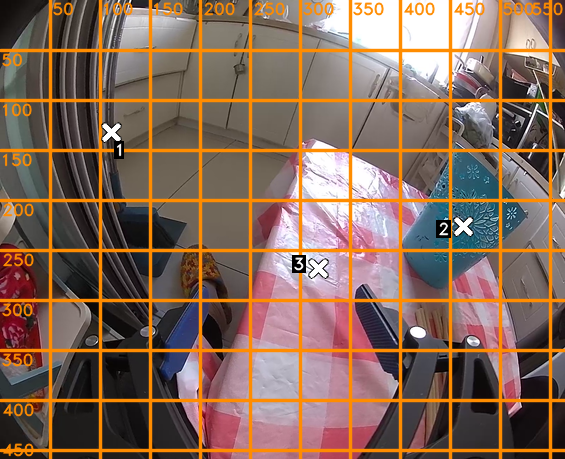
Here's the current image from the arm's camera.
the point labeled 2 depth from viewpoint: 173 mm
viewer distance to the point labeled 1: 290 mm
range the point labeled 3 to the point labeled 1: 432 mm
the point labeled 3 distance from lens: 197 mm
